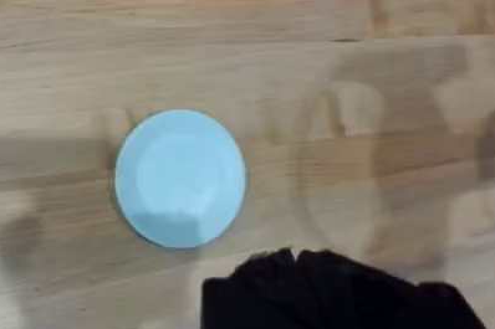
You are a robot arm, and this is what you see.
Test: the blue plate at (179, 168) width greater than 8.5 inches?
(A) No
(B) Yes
A
